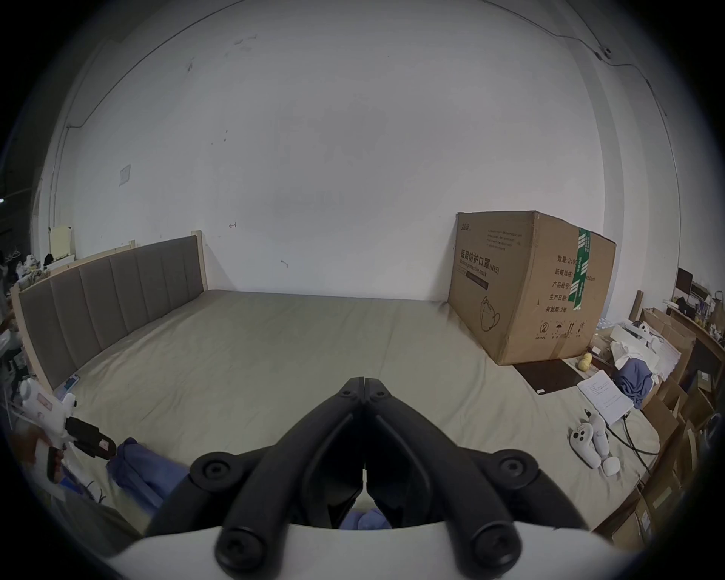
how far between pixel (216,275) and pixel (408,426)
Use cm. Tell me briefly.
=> It comes to 146.7 cm.
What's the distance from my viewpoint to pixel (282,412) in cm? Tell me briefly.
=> Depth: 41.1 cm.
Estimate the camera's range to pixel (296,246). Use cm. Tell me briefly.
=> I'd estimate 111.4 cm.
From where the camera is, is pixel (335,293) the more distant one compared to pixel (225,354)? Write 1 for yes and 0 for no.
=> 1
